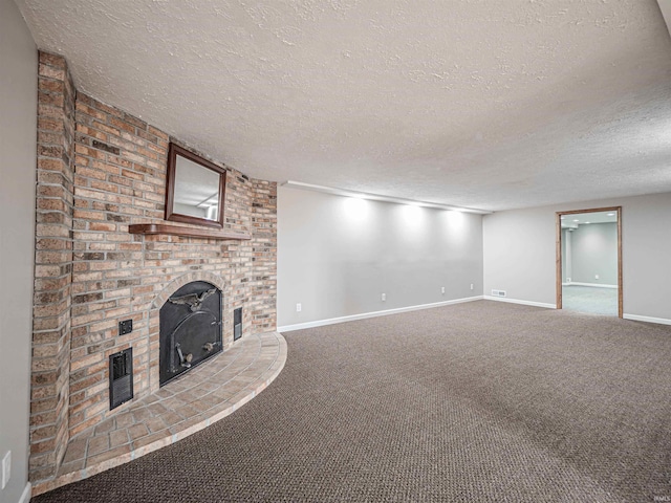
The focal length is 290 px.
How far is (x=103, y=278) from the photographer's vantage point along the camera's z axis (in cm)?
205

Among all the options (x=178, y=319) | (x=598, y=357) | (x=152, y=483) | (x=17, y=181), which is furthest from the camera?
(x=598, y=357)

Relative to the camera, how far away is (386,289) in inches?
231

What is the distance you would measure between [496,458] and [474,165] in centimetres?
300

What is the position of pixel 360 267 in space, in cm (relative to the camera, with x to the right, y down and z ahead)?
(46, 30, 545)

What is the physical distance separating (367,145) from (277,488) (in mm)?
2747

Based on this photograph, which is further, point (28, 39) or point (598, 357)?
point (598, 357)

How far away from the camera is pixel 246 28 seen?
4.50ft

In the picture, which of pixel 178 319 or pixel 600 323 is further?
pixel 600 323

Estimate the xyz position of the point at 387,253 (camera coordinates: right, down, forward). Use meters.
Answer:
(1.03, 0.03, 5.84)

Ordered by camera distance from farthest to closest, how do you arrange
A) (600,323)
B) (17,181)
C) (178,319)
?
(600,323) > (178,319) > (17,181)

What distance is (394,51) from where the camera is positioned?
5.01ft

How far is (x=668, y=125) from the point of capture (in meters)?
2.43

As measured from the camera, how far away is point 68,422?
1855 millimetres

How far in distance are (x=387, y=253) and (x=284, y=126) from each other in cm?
383

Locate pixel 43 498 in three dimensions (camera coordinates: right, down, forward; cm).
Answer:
(-149, 126, 150)

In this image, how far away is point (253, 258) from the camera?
430 cm

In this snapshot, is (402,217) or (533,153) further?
(402,217)

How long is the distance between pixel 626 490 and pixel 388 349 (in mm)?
2406

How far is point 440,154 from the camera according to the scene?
3178mm

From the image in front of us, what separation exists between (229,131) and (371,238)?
3510 millimetres

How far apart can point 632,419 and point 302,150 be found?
3555 millimetres

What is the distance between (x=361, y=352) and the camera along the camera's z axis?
145 inches
